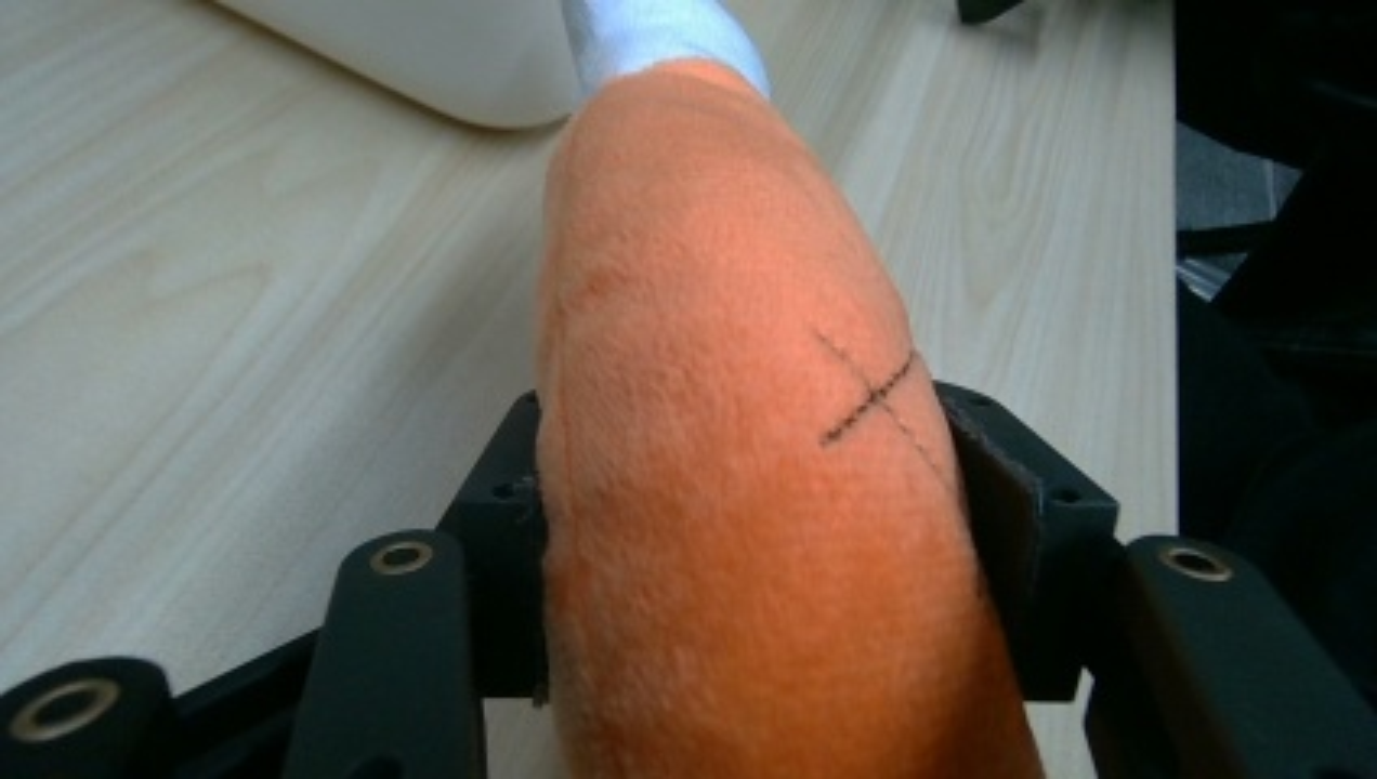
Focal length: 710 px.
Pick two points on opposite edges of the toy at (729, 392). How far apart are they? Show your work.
Actual size ≈ 4.6 cm
Edge pixels: (540, 400), (929, 384)
Apparent size = √((929 - 540)² + (400 - 384)²) = 389 px
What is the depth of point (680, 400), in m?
0.072
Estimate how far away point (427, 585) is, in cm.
6.4
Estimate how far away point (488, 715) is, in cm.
11.8
